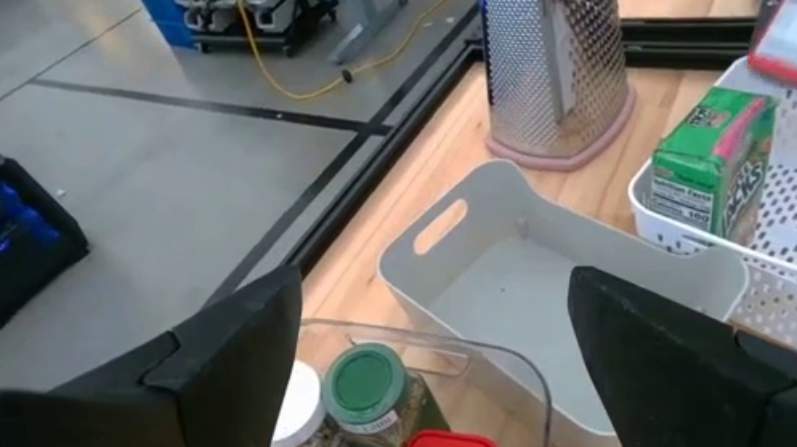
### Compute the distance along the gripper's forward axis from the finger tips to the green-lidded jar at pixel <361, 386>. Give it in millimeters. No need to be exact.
120 millimeters.

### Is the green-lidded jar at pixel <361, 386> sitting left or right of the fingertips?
Left.

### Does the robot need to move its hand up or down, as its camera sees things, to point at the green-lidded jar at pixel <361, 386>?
Down.

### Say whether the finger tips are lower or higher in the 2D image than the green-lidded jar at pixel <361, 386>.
Higher.

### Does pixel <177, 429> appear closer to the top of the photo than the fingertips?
No.

